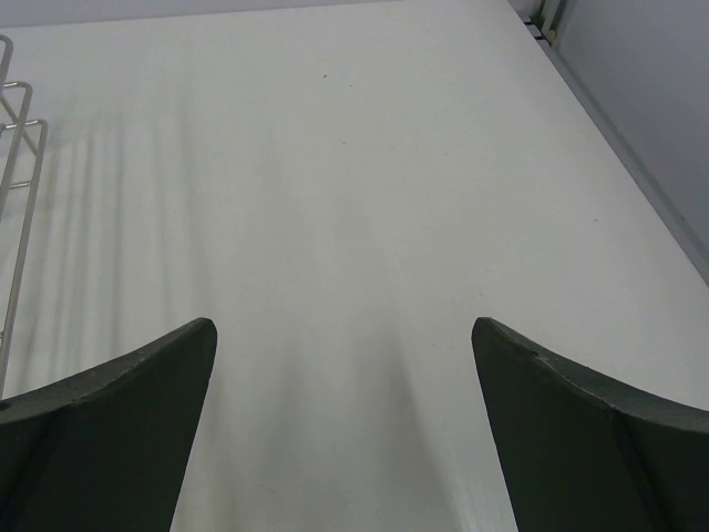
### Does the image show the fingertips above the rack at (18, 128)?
No.

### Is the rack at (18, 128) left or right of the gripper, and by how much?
23.7 centimeters to the left, approximately.

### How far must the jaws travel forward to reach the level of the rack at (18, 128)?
Roughly 19.7 centimeters.

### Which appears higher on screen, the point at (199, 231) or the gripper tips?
In the shot, the point at (199, 231) appears higher than the gripper tips.

